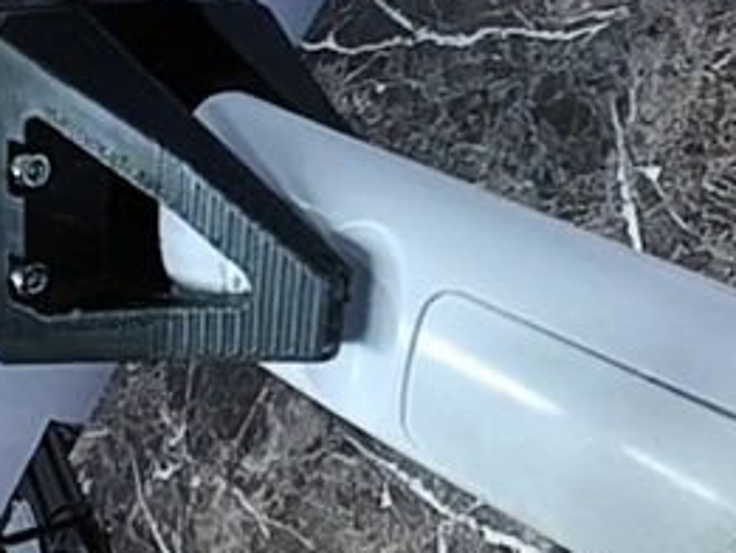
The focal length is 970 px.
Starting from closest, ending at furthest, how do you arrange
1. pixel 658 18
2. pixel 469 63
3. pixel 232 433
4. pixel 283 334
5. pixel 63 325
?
pixel 283 334, pixel 63 325, pixel 658 18, pixel 469 63, pixel 232 433

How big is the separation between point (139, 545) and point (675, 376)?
0.53 meters

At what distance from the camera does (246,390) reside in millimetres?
556

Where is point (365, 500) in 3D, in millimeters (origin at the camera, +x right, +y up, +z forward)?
(-2, -106, 449)

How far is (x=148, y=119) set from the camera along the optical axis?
0.501 feet

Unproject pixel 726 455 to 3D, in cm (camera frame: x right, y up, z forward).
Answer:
(4.2, -2.2, 10.9)

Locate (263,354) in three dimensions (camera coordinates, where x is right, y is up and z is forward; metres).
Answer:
(-0.016, -0.012, 0.152)

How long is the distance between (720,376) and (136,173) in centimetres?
9.4

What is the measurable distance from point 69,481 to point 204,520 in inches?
7.39

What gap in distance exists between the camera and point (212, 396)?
581mm

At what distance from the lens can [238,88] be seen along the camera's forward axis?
18.7 cm

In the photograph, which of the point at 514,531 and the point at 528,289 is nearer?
the point at 528,289

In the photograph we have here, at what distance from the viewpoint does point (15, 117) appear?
15.9 centimetres

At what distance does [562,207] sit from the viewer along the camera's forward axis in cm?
42.3

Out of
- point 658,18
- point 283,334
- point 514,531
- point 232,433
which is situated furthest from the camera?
point 232,433

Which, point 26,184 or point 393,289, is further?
point 26,184

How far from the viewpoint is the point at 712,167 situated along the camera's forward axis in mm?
367

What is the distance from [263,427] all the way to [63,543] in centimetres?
21.6

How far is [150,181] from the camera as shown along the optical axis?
15.2 cm

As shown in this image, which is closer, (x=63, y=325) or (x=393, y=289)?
(x=393, y=289)

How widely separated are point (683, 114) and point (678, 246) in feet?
0.20

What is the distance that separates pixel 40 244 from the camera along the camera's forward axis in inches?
6.70

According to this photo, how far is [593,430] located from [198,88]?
0.11 metres
